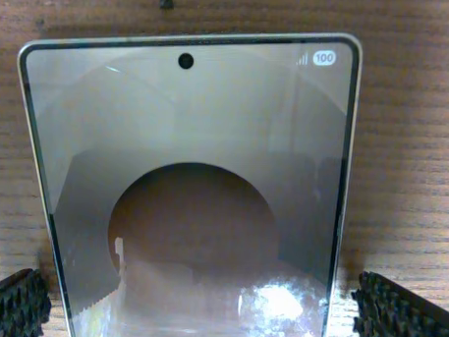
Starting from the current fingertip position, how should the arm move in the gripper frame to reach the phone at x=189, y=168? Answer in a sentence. I'd say 0.3 cm left, 3.9 cm up and 0.2 cm forward.
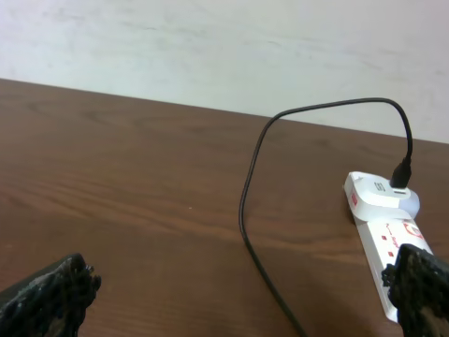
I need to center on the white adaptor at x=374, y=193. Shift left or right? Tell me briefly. Right, judging by the image.
